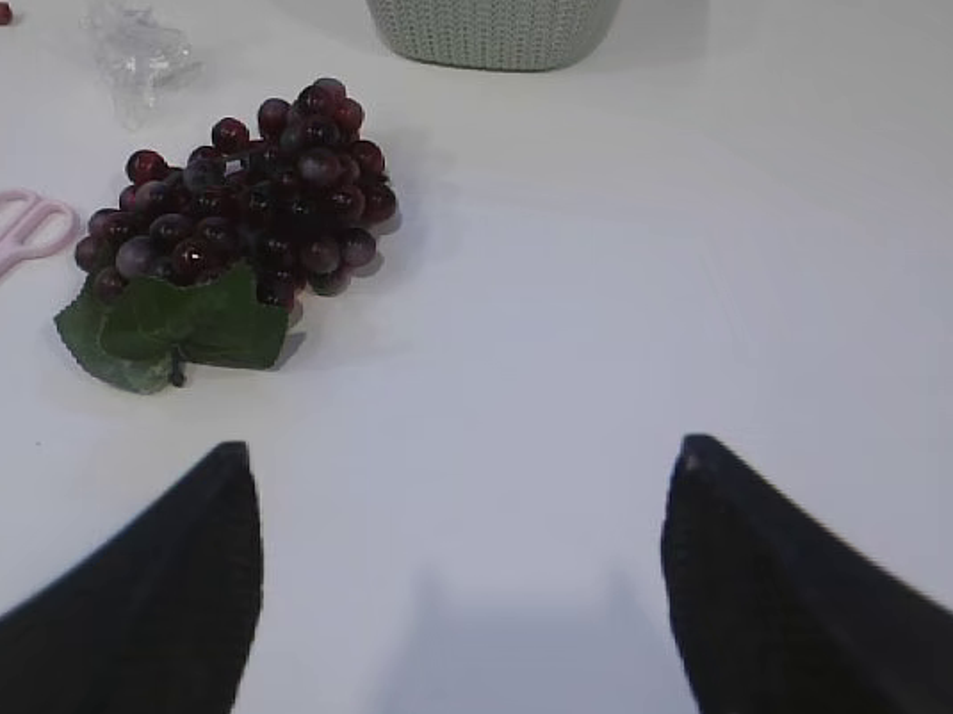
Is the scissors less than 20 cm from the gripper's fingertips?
No
